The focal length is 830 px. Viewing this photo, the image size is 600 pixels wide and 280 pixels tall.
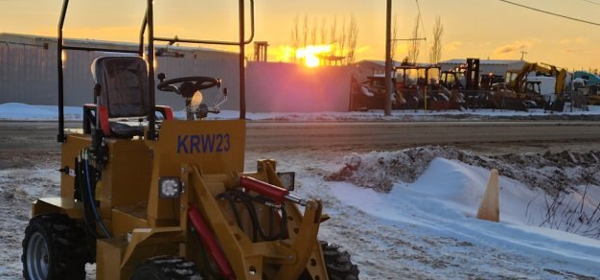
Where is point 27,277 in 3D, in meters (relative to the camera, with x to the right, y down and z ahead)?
(-2.02, 1.02, 5.95)

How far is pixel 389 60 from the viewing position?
121 feet

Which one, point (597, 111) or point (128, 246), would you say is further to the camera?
point (597, 111)

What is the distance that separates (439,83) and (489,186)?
119 ft

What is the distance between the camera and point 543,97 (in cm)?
4894

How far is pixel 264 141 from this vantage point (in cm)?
1879

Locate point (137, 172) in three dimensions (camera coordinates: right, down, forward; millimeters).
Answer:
(-1098, 216, 5523)

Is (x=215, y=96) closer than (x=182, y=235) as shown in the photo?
No

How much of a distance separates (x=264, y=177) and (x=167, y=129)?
804mm

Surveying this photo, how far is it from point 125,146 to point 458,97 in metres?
40.4

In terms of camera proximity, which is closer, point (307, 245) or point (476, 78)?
point (307, 245)

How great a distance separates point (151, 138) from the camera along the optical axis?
5098 millimetres

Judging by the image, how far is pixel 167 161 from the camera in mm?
4888

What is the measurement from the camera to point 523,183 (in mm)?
15074

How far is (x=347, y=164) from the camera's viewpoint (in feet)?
43.6

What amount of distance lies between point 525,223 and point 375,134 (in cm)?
1128

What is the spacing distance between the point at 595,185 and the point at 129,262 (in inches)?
542

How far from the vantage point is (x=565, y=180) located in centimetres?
1643

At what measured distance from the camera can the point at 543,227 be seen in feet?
36.0

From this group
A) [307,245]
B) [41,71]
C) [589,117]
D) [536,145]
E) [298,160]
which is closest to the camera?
[307,245]

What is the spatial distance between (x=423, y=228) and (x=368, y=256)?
170 centimetres

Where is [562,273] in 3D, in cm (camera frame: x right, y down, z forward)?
(241, 125, 801)

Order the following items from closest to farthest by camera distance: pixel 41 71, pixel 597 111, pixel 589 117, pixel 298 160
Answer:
pixel 298 160 < pixel 41 71 < pixel 589 117 < pixel 597 111
